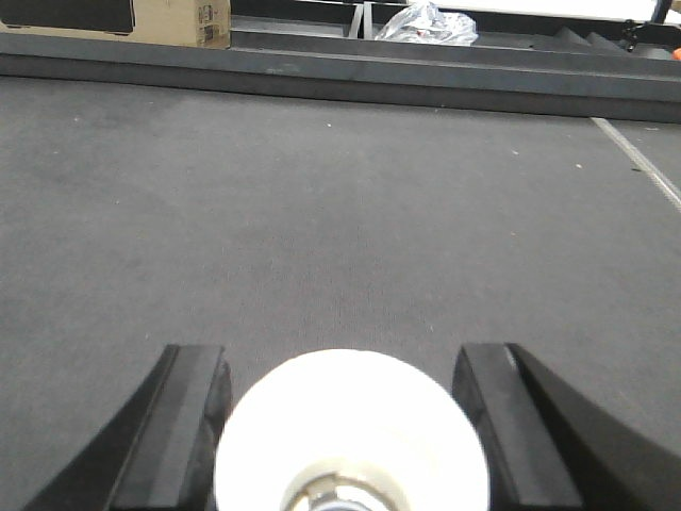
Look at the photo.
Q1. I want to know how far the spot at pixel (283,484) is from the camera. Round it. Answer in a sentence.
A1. Along the camera's viewing axis, the spot at pixel (283,484) is 10 cm out.

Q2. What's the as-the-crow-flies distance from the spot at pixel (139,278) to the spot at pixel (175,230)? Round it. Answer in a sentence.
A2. Measured in 3D, the distance from the spot at pixel (139,278) to the spot at pixel (175,230) is 9 cm.

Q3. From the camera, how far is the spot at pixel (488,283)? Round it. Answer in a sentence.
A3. Judging by eye, the spot at pixel (488,283) is 55 cm from the camera.

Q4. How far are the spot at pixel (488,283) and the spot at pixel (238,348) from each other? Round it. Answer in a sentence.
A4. The spot at pixel (238,348) lies at a distance from the spot at pixel (488,283) of about 26 cm.

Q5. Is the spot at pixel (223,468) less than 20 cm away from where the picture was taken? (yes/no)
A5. yes

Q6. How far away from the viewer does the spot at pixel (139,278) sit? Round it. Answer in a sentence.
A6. The distance between the camera and the spot at pixel (139,278) comes out to 53 cm.

